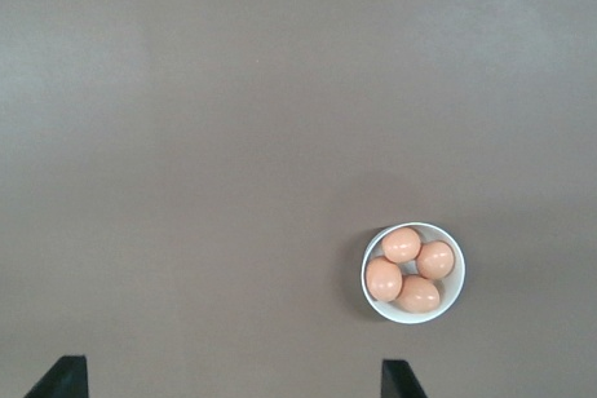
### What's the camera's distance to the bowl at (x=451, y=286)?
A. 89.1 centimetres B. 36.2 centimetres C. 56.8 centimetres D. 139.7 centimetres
C

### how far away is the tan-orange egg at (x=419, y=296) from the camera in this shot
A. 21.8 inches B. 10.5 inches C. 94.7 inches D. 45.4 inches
A

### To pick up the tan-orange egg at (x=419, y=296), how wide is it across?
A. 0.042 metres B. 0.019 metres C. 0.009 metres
A

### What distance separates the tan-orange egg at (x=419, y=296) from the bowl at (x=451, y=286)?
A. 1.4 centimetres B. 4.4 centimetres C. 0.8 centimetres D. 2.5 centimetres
B

